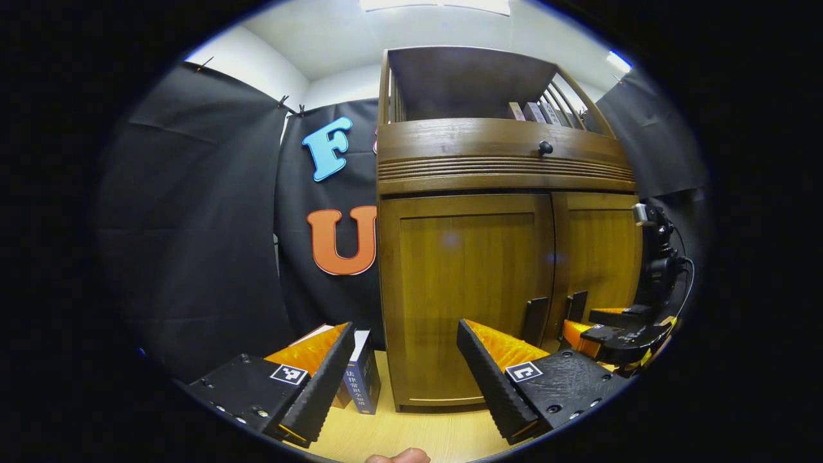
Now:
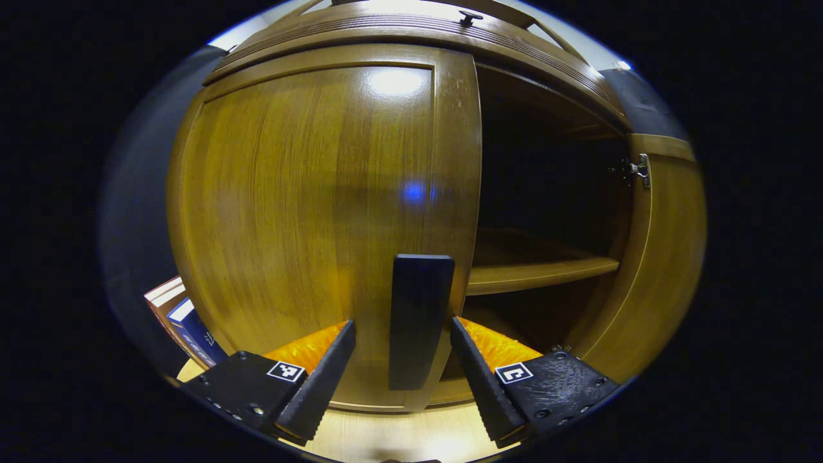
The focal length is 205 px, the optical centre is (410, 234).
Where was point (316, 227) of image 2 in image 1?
[496, 293]
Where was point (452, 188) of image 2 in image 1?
[544, 271]
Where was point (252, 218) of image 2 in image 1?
[464, 292]
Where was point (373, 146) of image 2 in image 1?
[518, 259]
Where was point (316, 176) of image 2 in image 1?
[496, 273]
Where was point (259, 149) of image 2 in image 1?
[467, 261]
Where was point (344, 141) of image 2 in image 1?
[507, 258]
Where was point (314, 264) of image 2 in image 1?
[493, 308]
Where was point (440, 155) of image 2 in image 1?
[540, 259]
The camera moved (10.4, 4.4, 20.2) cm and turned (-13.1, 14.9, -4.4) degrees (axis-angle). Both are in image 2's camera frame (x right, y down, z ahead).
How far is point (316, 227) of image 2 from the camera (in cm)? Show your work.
Match in image 1: (496, 293)
Lens distortion: too large to triangulate
Depth: about 11.9 cm
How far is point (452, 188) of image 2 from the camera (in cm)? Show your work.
Match in image 1: (544, 271)
Lens distortion: too large to triangulate
Depth: about 12.2 cm
